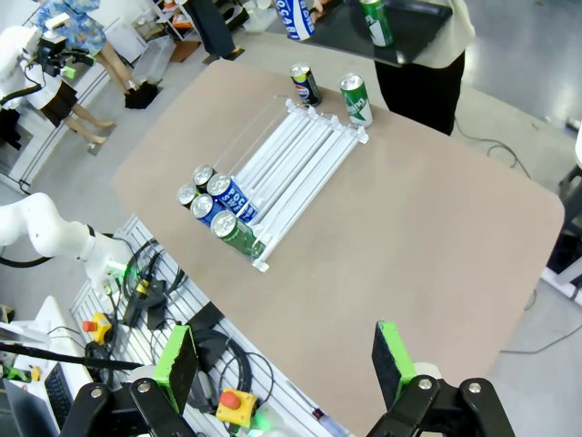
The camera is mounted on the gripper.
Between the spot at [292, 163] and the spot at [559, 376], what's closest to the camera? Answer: the spot at [292, 163]
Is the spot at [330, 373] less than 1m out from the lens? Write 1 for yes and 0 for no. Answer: 1
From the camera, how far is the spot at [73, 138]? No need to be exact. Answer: 3.33m
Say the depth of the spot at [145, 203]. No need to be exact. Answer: 0.91m
